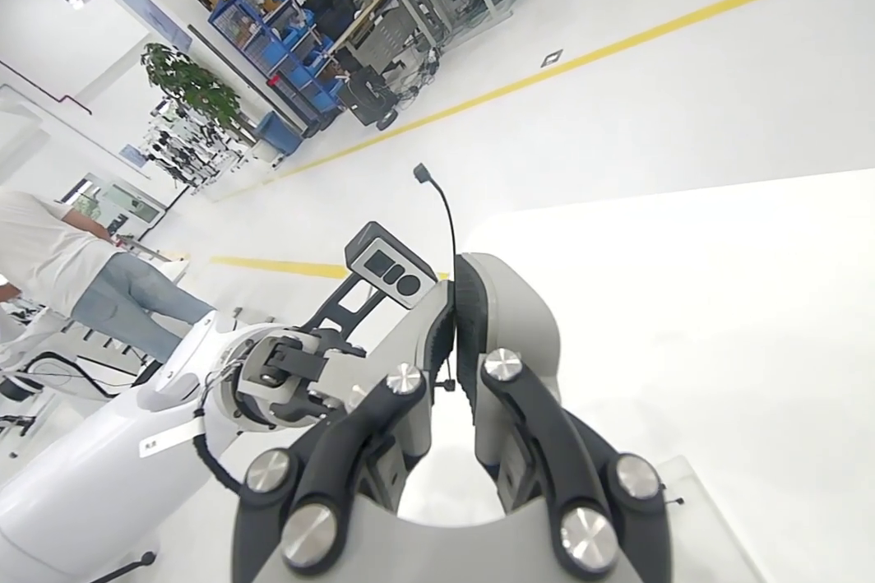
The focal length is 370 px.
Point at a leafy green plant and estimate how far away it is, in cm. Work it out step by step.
Pixel: (178, 74)
Opposite edges: (187, 105), (207, 70)
Size in pixels = sqrt((207 - 187)**2 + (105 - 70)**2) = 40 px
Actual size ~ 52.7 cm
Depth = focal length * actual size / size in pixels = 370 * 52.7 / 40 = 487.5 cm
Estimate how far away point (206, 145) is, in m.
5.590
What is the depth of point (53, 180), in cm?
516.1
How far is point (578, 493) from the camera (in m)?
0.063
